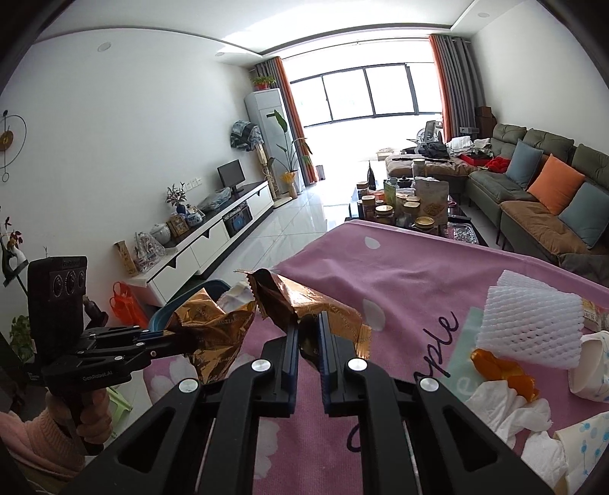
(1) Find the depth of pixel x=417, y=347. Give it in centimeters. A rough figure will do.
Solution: 19 centimeters
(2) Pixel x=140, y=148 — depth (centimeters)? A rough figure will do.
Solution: 141 centimeters
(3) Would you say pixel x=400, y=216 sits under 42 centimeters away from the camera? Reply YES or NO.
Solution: NO
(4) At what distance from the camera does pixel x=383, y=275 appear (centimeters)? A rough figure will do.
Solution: 28 centimeters
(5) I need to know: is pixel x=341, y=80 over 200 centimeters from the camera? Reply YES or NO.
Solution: YES
